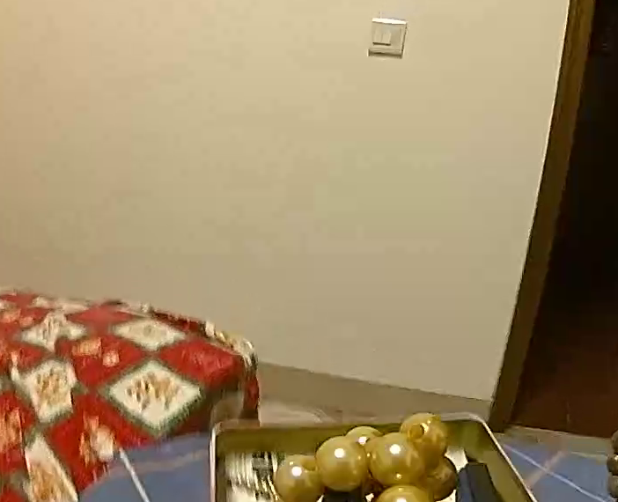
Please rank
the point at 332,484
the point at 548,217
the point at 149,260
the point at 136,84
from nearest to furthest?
the point at 332,484
the point at 548,217
the point at 136,84
the point at 149,260

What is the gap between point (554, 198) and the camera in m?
1.28

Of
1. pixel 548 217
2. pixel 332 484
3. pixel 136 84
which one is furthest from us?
pixel 136 84

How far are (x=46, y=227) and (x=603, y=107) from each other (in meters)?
2.68

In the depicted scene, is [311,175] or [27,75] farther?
[27,75]

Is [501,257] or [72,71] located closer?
[501,257]

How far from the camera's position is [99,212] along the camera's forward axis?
1584 millimetres

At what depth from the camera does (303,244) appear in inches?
57.81

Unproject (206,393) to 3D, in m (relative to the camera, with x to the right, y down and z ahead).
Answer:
(-0.103, 0.135, 0.512)

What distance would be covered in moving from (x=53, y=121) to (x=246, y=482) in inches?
60.67

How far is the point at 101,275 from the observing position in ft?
5.38

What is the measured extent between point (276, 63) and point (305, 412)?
97.8 cm

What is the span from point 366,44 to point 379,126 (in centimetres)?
21.8

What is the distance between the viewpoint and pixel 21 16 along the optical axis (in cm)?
149.3

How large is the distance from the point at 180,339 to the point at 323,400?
1026mm

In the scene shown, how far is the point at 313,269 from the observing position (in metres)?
1.48

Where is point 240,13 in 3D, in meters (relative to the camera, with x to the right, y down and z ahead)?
(-0.201, -0.638, 1.353)

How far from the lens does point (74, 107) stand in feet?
5.00

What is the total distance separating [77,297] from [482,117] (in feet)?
4.40

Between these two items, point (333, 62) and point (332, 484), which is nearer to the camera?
point (332, 484)

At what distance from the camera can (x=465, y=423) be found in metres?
0.38

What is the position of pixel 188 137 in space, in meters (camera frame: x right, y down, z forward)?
(-0.338, -0.318, 1.464)

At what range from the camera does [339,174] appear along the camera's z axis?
139.9 centimetres
